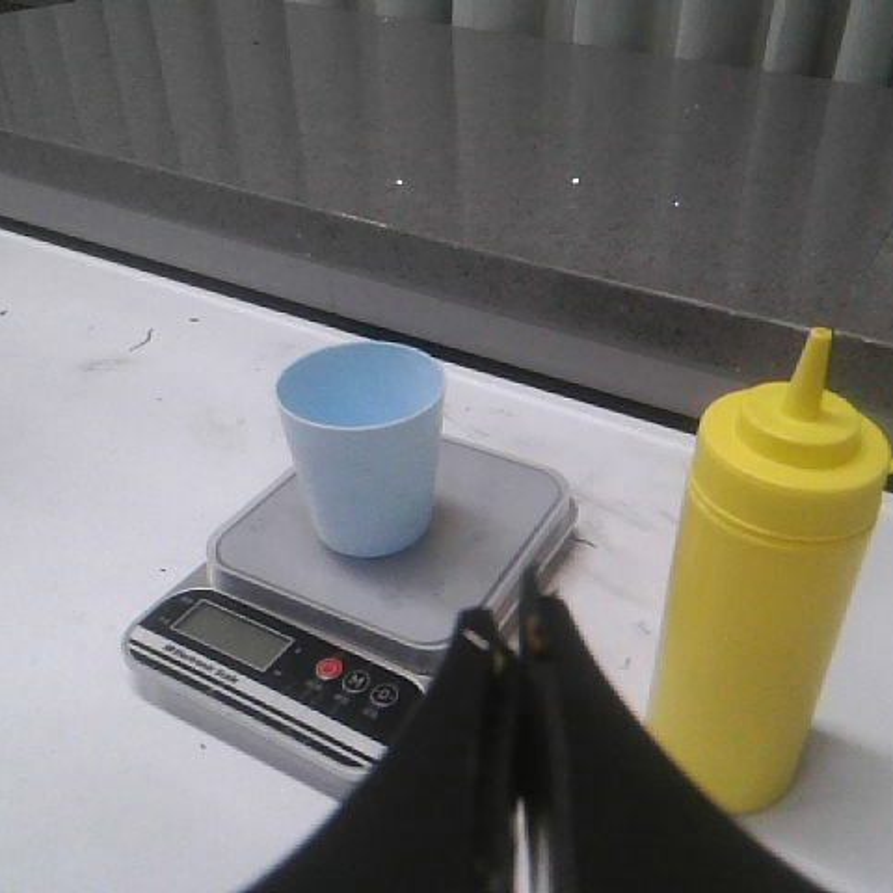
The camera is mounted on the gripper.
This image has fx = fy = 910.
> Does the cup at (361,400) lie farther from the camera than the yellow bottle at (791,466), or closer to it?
farther
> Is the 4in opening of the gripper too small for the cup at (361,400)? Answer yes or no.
no
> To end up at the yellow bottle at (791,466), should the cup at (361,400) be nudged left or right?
right
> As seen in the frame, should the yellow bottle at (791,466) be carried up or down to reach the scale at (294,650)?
down
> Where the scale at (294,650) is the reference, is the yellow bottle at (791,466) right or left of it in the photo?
right
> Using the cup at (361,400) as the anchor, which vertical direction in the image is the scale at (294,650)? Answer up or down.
down
